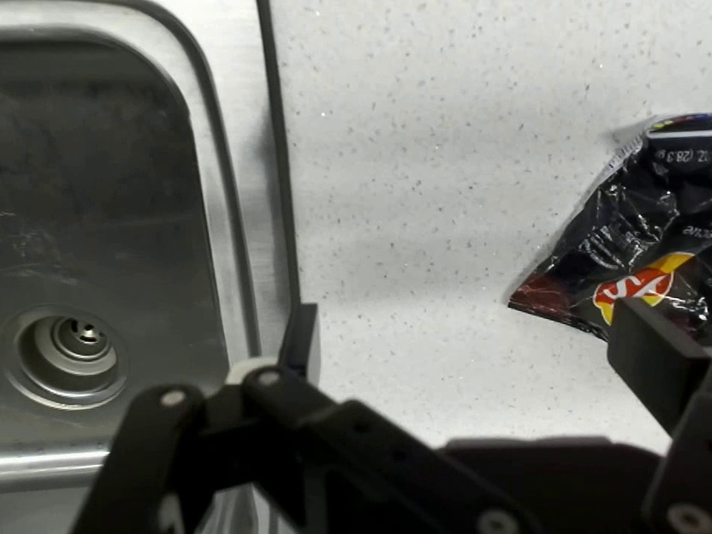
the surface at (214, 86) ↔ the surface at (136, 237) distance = 220 mm.
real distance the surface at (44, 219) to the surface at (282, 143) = 260 mm.
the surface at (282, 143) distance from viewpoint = 298 mm.
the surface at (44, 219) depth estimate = 443 mm.
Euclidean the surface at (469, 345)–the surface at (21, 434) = 460 mm.
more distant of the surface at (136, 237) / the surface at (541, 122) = The surface at (136, 237).
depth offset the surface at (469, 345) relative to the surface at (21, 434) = -176 mm.
